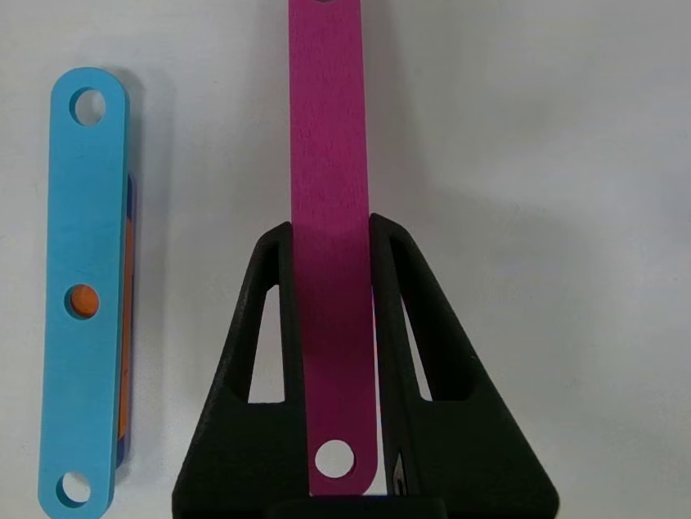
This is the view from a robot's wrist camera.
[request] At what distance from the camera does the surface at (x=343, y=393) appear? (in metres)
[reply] Approximately 0.121 m.
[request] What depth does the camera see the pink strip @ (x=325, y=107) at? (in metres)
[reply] Approximately 0.126 m.
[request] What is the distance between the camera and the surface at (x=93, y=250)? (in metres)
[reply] Approximately 0.130 m.
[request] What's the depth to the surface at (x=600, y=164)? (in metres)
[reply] Approximately 0.144 m.
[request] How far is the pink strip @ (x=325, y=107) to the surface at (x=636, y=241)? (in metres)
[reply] Approximately 0.087 m.
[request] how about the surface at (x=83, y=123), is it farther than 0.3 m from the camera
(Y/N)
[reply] N.
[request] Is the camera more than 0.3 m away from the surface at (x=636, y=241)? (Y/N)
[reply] N.
